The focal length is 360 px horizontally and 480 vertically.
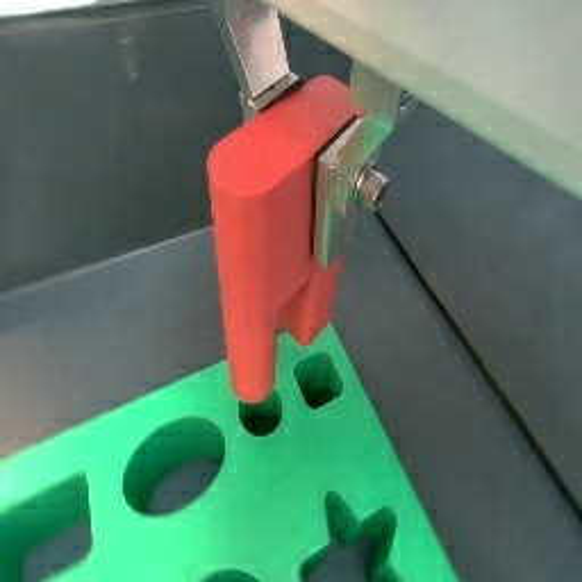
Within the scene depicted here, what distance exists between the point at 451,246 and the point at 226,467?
0.814ft

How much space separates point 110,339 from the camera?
0.950ft

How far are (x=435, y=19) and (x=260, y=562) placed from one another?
0.181 meters

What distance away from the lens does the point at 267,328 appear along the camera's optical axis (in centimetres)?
14.0

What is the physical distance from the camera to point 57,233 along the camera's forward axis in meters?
0.306

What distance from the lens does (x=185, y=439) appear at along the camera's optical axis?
8.78 inches

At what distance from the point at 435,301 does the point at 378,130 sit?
0.250m

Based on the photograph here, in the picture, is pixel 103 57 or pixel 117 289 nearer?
pixel 103 57

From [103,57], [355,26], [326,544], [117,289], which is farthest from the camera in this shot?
[117,289]

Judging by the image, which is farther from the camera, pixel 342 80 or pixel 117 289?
pixel 342 80

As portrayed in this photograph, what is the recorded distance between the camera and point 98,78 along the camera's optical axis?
0.274 m

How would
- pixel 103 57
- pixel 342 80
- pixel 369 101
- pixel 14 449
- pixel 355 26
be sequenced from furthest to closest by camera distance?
pixel 342 80 > pixel 103 57 > pixel 14 449 > pixel 369 101 > pixel 355 26

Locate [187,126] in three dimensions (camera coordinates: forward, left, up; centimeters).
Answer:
(31.5, 8.6, 11.0)

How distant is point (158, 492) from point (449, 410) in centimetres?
21.9

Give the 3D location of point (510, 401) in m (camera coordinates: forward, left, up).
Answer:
(0.275, -0.177, -0.065)

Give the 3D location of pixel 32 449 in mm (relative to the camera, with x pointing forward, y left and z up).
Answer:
(194, 139, -66)

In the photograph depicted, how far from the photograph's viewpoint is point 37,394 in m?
0.262

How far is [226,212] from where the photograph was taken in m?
0.107

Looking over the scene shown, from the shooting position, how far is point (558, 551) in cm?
23.1

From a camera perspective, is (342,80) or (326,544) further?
(342,80)

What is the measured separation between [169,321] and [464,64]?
0.276 m

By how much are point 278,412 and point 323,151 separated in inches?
5.79

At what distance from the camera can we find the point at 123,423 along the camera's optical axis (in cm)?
20.4
